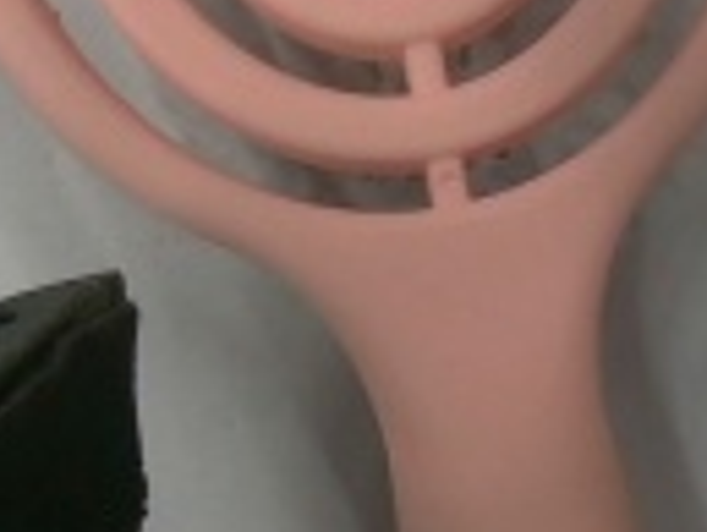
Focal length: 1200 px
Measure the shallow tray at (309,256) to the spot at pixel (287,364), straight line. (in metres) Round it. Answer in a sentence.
I can't see the shallow tray here.
